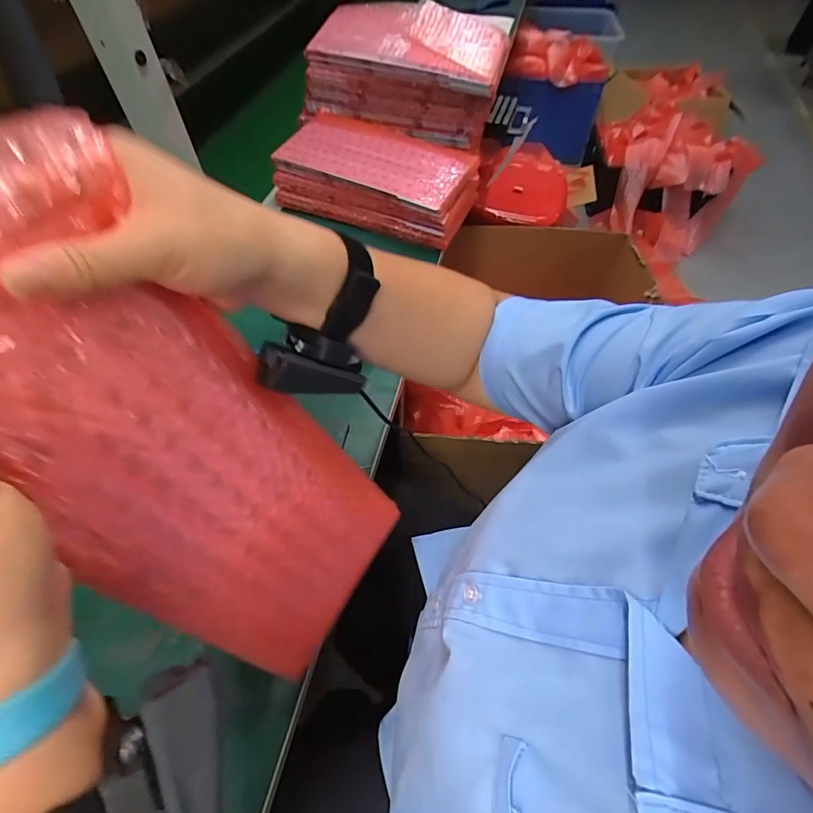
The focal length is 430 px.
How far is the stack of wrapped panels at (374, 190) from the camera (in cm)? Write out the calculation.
Edges: (272, 153), (472, 206)
True size ≈ 35.3 cm
Size in pixels = √((472 − 272)² + (206 − 153)²) = 207 px
Distance = focal length × true size ÷ size in pixels = 430 × 35.3 ÷ 207 = 73.3 cm
